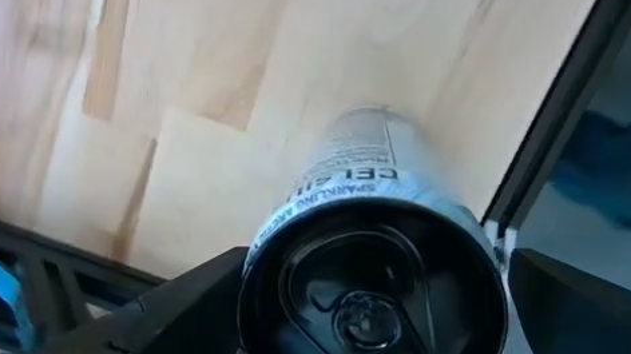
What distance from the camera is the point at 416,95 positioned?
223 mm

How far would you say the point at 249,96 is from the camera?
0.232 meters

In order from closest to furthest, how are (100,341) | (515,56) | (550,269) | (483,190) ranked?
(100,341), (550,269), (515,56), (483,190)

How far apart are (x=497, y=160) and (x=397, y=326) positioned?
0.163m

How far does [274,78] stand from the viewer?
0.748ft

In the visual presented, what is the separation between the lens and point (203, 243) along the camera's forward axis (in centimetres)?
26.0

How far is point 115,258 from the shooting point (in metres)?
0.268

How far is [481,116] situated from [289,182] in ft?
0.359

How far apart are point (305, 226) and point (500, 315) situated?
4.6 cm

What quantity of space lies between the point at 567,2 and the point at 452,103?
0.235 ft

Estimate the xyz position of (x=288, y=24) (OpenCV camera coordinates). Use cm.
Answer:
(-1.3, -7.6, 22.0)

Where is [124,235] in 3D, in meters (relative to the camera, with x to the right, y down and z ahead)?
(-0.112, 0.035, 0.263)

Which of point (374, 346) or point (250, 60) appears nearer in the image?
point (374, 346)

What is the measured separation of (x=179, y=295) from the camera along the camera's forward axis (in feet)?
0.253

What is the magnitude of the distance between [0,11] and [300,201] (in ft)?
0.748

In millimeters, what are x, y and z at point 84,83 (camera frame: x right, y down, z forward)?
(-122, -50, 240)

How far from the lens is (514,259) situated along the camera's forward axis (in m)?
0.102

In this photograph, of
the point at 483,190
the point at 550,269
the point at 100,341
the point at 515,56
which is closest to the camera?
the point at 100,341

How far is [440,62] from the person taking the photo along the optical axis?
217 mm

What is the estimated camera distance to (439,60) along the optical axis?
217mm

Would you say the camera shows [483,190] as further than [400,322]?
Yes

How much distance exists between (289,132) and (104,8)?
0.111m

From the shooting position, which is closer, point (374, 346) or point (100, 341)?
point (100, 341)
